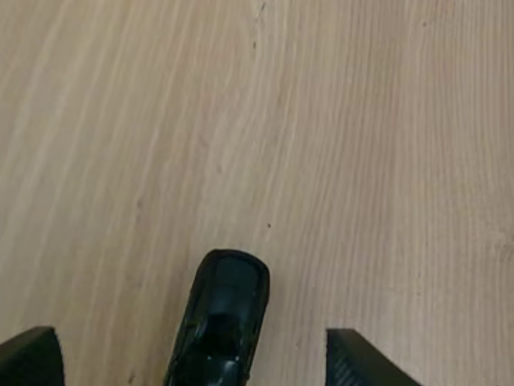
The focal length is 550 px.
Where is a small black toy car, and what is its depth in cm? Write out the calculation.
Pixel: (213, 345)
Edge pixels: (177, 337), (252, 358)
Size in the image = √((252 - 177)² + (358 - 337)²) = 78 px
Actual size ≈ 2.7 cm
Distance = focal length × actual size / size in the image = 550 × 2.7 / 78 = 19.0 cm
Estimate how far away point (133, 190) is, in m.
0.219
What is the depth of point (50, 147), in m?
0.218
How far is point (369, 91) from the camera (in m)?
0.260
